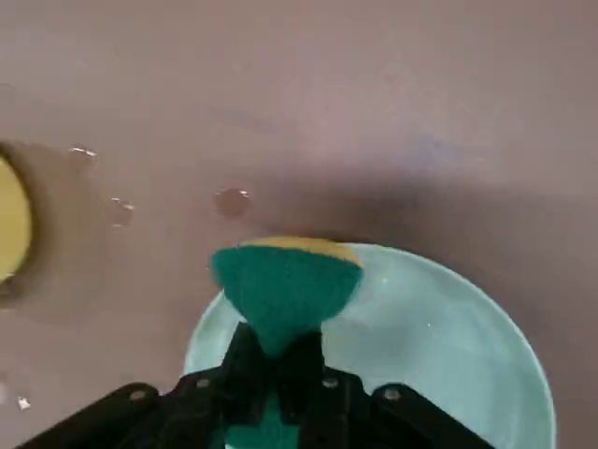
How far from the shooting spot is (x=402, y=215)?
179mm

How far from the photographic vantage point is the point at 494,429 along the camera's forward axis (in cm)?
18.1

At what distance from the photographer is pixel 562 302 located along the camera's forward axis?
170 millimetres

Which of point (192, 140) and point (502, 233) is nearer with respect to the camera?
point (502, 233)

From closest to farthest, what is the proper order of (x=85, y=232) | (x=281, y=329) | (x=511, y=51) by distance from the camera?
(x=281, y=329), (x=511, y=51), (x=85, y=232)

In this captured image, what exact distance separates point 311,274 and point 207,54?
13.2 centimetres

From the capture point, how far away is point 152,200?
0.21 metres

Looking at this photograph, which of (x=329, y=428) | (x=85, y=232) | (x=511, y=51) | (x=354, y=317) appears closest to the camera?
(x=329, y=428)

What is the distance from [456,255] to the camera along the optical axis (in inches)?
6.97

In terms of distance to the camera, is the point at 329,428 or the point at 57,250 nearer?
the point at 329,428

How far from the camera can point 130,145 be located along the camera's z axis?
20.6 centimetres

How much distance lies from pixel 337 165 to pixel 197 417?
0.430 ft

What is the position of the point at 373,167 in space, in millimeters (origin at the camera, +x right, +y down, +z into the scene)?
(35, -30, 179)

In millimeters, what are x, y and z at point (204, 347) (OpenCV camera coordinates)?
(-54, 66, 200)

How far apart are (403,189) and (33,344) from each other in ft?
0.87

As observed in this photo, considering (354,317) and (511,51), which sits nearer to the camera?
(511,51)

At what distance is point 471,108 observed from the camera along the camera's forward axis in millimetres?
165

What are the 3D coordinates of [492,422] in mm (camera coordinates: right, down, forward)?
(97, 98, 182)

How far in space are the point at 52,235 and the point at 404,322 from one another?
22.1cm

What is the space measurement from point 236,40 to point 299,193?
0.08 m

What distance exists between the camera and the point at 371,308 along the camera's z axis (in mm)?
188

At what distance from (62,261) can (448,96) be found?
24.5cm

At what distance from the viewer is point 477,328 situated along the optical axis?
17.4 cm
